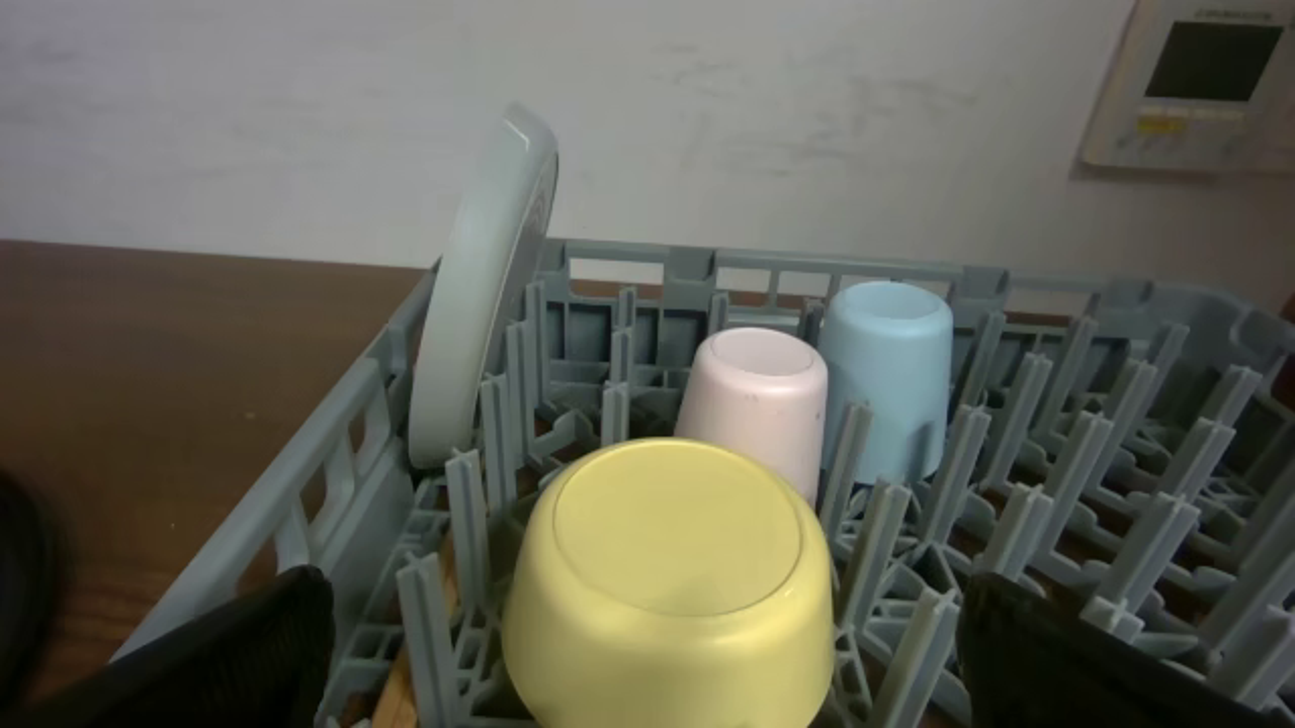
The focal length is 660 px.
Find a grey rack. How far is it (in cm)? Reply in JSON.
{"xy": [1107, 492], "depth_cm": 36.5}
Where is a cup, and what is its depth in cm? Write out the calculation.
Pixel: (753, 407)
Endpoints: (686, 387), (822, 425)
Span in the image = sqrt((822 - 686)^2 + (425 - 387)^2) = 141 px
Actual span ≈ 6.0 cm
Distance = focal length * actual span / span in the image = 660 * 6.0 / 141 = 28.1 cm
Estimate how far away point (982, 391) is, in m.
0.442
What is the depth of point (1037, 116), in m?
0.539
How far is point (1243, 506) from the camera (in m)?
0.364
